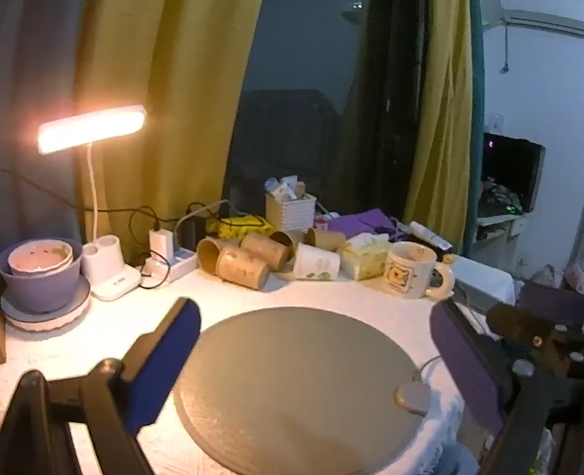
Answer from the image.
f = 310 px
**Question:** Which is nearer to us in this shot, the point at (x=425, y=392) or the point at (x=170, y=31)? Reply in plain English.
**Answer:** Pretty sure it's the point at (x=425, y=392).

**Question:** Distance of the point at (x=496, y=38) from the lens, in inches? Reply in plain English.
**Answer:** I'd say 62.5 inches.

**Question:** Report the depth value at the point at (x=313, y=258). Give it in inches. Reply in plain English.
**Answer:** 23.2 inches from the camera.

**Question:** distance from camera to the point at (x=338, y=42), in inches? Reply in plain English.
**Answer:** It's roughly 42.7 inches from the lens.

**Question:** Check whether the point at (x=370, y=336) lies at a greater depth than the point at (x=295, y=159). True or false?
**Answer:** False.

